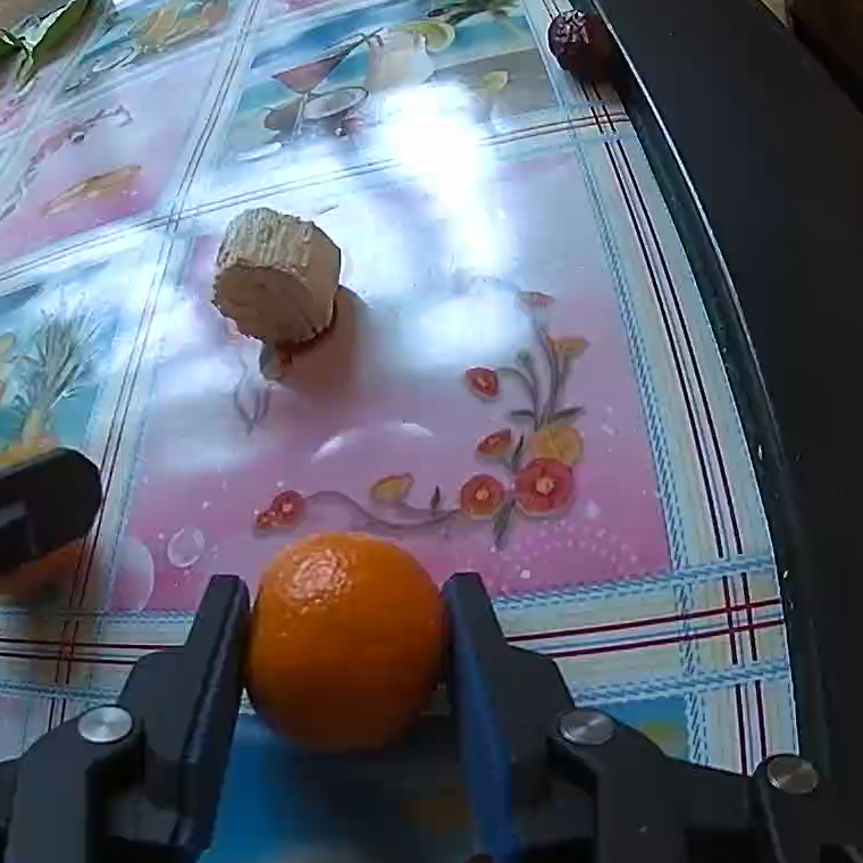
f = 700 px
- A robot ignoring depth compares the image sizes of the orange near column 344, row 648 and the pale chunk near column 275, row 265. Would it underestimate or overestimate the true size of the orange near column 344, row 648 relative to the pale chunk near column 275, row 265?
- Overestimate
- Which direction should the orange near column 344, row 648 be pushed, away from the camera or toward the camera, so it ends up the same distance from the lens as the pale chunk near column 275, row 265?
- Away from the camera
